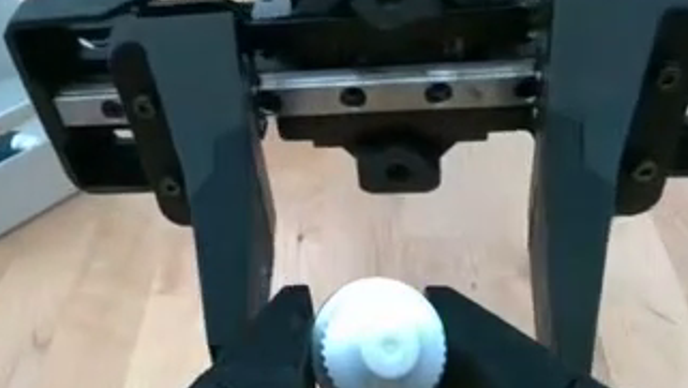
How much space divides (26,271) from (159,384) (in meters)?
0.125

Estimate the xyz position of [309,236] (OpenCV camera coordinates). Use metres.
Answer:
(-0.021, 0.025, 0.406)

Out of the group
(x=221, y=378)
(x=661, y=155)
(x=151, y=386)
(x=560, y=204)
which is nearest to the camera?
(x=221, y=378)

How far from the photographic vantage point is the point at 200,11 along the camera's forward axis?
0.150 meters

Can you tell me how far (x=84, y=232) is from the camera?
0.420 metres

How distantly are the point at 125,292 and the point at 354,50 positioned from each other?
26.9 centimetres

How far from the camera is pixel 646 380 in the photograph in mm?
324

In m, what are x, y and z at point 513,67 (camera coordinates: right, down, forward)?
(0.037, -0.028, 0.157)

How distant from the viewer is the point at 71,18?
0.499 ft

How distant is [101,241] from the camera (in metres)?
0.414

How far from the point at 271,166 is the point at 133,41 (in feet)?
1.023

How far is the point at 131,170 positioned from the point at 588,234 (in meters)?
0.111

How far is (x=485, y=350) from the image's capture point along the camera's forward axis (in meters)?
0.082

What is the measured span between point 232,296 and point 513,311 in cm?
25.4

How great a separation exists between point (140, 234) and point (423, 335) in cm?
35.3

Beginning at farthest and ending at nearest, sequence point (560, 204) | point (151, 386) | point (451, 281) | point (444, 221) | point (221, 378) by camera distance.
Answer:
point (444, 221)
point (451, 281)
point (151, 386)
point (560, 204)
point (221, 378)

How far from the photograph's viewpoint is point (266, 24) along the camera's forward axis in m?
0.159

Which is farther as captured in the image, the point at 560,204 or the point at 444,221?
the point at 444,221

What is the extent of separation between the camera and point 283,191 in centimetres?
43.6

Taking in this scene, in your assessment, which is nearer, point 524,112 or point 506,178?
point 524,112

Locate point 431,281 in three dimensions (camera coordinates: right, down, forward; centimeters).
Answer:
(4.6, 4.7, 37.5)

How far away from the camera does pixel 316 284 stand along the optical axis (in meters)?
0.379
